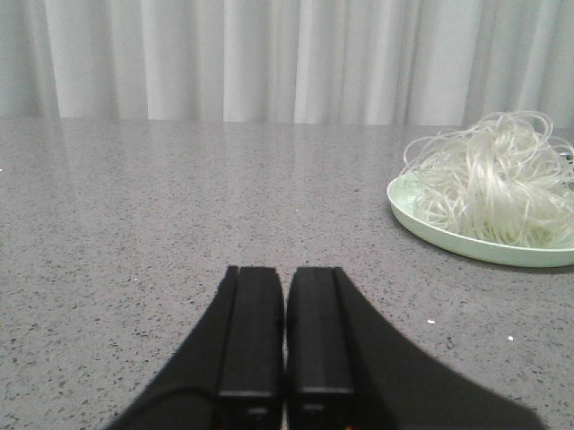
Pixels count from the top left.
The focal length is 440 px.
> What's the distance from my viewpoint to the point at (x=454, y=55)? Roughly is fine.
76 cm.
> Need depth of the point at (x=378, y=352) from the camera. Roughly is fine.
8 cm.
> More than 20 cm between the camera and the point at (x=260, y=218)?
Yes.
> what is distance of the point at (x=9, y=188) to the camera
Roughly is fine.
45 cm.
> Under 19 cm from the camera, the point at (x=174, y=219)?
No.
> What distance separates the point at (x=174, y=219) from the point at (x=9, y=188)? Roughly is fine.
20 cm.
